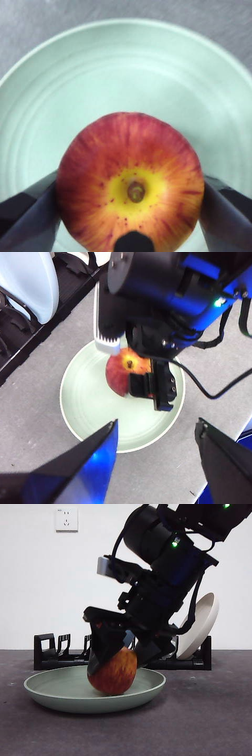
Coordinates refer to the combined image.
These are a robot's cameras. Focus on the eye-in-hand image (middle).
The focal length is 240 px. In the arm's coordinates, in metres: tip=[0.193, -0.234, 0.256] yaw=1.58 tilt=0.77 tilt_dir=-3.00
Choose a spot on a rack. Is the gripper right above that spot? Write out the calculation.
Rack: at (17, 341)
Where the gripper would land: (181, 464)
Offset right in the picture ≈ -0.289 m
Offset up in the picture ≈ 0.218 m
Picture right, in the arm's axes = (cos(yaw), sin(yaw)) = (cos(1.58), sin(1.58)) = (-0.009, 1.000)
Picture up, in the arm's axes = (-sin(yaw), cos(yaw)) = (-1.000, -0.009)
Move = offset right × picture right + offset up × picture up = -0.289 × (-0.009, 1.000) + 0.218 × (-1.000, -0.009) = (-0.215, -0.291) m
New position = tip + move = (0.193, -0.234) + (-0.215, -0.291) = (-0.022, -0.525) m
Distance to move = √((-0.215)² + (-0.291)²) = 0.362 m
Lined up (within 0.02 m)? 0.362 ≥ 0.02, so no
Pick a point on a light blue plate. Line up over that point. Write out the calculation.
Light blue plate: at (30, 281)
Where the gripper would land: (181, 464)
Offset right in the picture ≈ -0.247 m
Offset up in the picture ≈ 0.304 m
Picture right, in the arm's axes = (cos(yaw), sin(yaw)) = (cos(1.58), sin(1.58)) = (-0.009, 1.000)
Picture up, in the arm's axes = (-sin(yaw), cos(yaw)) = (-1.000, -0.009)
Move = offset right × picture right + offset up × picture up = -0.247 × (-0.009, 1.000) + 0.304 × (-1.000, -0.009) = (-0.302, -0.250) m
New position = tip + move = (0.193, -0.234) + (-0.302, -0.250) = (-0.109, -0.484) m
Distance to move = √((-0.302)² + (-0.250)²) = 0.392 m
Lined up before the move (within 0.02 m)? 0.392 ≥ 0.02, so no
